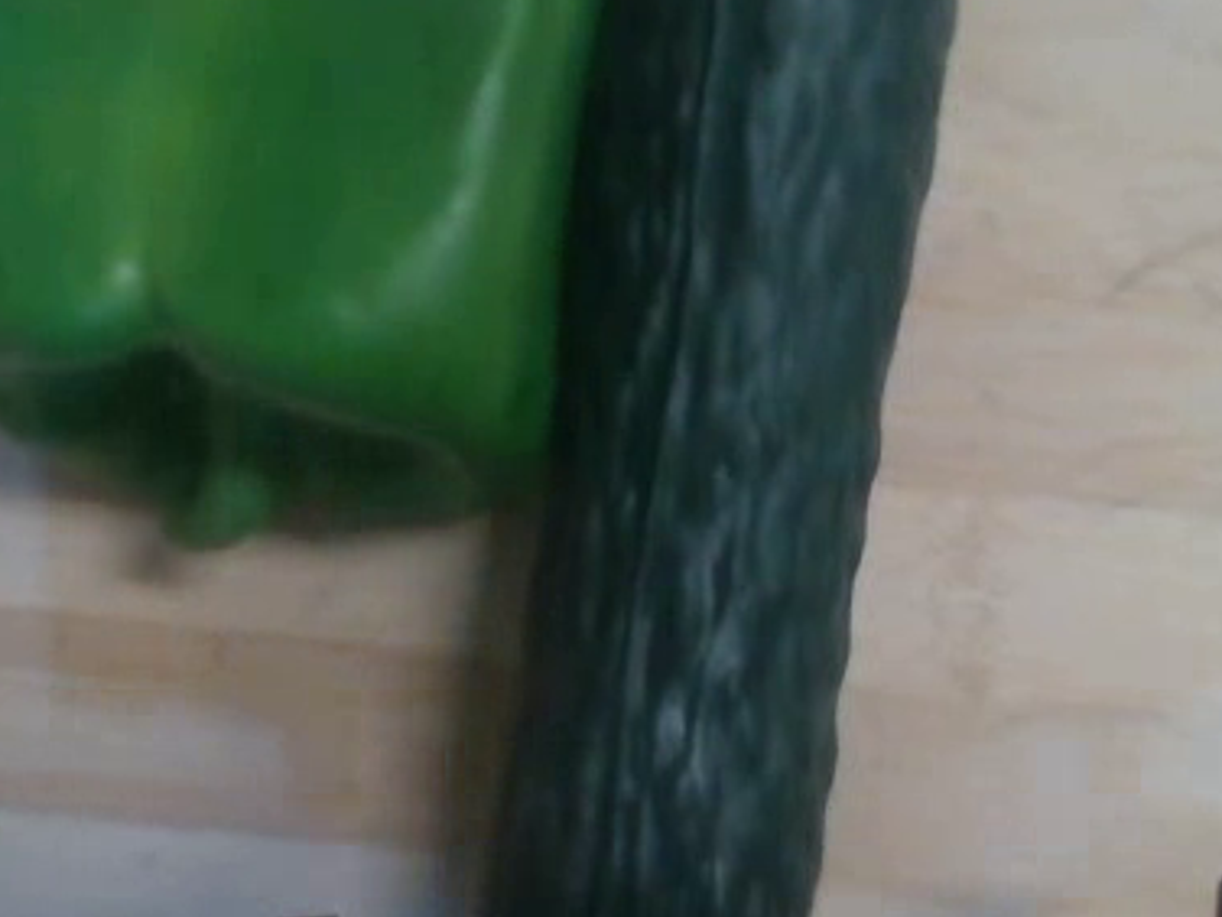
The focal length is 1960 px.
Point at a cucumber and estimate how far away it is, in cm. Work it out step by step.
Pixel: (723, 606)
Opposite edges: (541, 525), (856, 574)
Size in the image = sqrt((856 - 541)^2 + (574 - 525)^2) = 319 px
Physical size ≈ 3.2 cm
Depth = focal length * physical size / size in the image = 1960 * 3.2 / 319 = 19.7 cm
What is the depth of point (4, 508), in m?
0.232
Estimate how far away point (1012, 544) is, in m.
0.225
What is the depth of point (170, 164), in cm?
18.9
